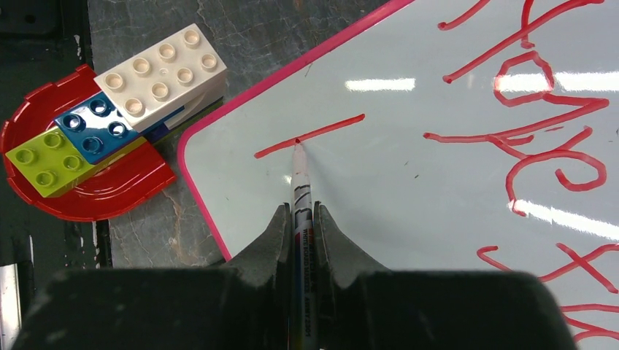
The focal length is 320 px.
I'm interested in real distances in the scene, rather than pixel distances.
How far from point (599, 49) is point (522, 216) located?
0.079 m

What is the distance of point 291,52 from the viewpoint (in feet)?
0.912

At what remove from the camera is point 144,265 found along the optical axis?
0.238m

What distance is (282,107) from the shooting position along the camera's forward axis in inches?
7.35

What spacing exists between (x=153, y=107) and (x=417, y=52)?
0.468ft

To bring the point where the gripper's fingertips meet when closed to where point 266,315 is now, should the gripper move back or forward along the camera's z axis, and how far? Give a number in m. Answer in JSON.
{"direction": "back", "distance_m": 0.089}

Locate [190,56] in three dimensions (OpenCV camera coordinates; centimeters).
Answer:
(-6.7, -6.9, 18.0)

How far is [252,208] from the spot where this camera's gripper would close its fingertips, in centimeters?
7.2

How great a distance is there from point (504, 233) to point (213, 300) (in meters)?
0.167

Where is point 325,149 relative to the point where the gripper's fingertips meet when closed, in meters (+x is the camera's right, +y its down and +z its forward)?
(0.012, -0.032, 0.034)

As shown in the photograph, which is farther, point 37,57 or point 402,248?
point 37,57

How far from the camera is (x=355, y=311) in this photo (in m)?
0.039

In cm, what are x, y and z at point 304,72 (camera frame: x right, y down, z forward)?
(-0.2, -5.8, 17.7)

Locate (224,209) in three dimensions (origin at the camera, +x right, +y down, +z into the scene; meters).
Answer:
(-0.058, 0.023, 0.220)

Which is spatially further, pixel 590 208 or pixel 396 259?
pixel 396 259

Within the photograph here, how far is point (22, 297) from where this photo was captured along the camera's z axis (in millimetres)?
217

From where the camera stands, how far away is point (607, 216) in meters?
0.145

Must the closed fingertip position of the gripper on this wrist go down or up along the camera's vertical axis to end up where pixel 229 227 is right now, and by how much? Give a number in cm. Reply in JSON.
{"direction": "down", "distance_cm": 2.0}

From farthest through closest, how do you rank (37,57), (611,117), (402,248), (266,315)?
(37,57) → (402,248) → (611,117) → (266,315)

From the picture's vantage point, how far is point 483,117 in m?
0.153

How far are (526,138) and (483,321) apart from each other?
0.149m

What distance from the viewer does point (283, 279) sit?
9.1 centimetres

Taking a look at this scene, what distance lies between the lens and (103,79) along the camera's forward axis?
16.4cm

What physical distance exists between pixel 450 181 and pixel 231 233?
14.6 cm

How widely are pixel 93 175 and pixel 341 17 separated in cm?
24.2

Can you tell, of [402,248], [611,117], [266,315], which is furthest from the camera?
[402,248]
